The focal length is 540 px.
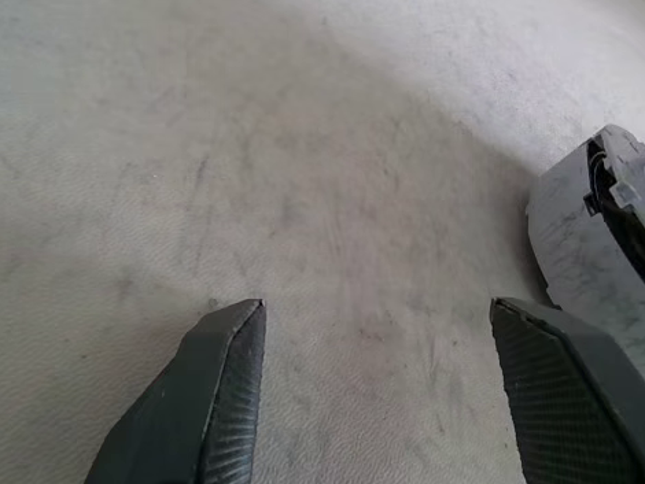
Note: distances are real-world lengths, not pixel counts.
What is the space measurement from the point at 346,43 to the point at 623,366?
4.73 inches

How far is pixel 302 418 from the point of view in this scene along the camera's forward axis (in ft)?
0.258

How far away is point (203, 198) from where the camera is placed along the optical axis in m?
0.100

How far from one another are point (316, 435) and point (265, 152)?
0.062 m

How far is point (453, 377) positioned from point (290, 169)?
0.055 metres

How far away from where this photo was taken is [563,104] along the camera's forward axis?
0.719 feet

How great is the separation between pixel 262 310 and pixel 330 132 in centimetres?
6.2

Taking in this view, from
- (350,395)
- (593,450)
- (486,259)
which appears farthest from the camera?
(486,259)

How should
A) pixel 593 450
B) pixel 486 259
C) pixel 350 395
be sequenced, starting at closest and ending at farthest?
pixel 593 450 → pixel 350 395 → pixel 486 259

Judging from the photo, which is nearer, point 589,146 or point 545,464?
point 545,464

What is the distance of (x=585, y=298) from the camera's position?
11.7 cm

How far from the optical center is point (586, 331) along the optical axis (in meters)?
0.076

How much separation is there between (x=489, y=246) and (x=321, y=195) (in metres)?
0.046

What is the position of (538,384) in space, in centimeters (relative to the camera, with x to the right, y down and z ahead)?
(3.3, 2.2, 8.3)

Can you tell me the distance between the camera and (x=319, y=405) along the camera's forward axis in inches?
3.25

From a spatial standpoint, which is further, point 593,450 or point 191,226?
point 191,226

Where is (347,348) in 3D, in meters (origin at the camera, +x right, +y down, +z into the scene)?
(0.004, 0.019, 0.095)

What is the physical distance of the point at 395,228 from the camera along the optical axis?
123mm

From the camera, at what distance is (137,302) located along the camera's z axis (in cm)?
7.5

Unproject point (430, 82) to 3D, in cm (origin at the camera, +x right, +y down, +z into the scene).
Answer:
(3.3, -4.9, 16.9)

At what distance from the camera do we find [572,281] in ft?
0.396

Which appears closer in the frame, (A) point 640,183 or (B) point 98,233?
(B) point 98,233

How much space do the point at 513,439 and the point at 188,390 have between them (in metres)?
0.054
